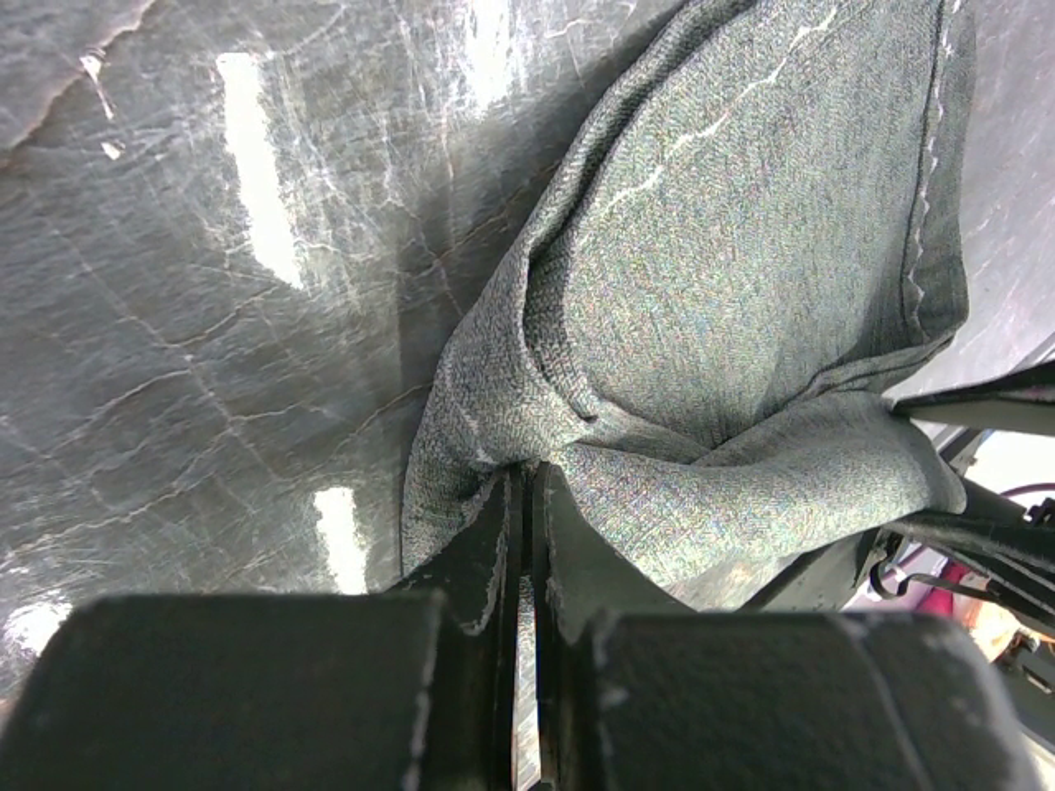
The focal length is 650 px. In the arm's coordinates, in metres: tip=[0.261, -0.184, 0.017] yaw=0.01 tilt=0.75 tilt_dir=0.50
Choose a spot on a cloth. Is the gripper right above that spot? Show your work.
Cloth: pixel (731, 267)
Spot straight below the gripper: (499, 455)
Error right in the picture ≈ 0.083 m
Error up in the picture ≈ 0.028 m
Picture right, in the arm's axes = (cos(yaw), sin(yaw)) = (cos(0.01), sin(0.01)) = (1.000, 0.010)
Picture up, in the arm's axes = (-sin(yaw), cos(yaw)) = (-0.010, 1.000)
Move = error right · picture right + error up · picture up = 0.083 · (1.000, 0.010) + 0.028 · (-0.010, 1.000) = (0.083, 0.029) m
Target = tip + move = (0.261, -0.184) + (0.083, 0.029) = (0.344, -0.155) m
Distance to move = √(0.083² + 0.029²) = 0.088 m
Lined up (within 0.02 m)? 0.088 ≥ 0.02, so no
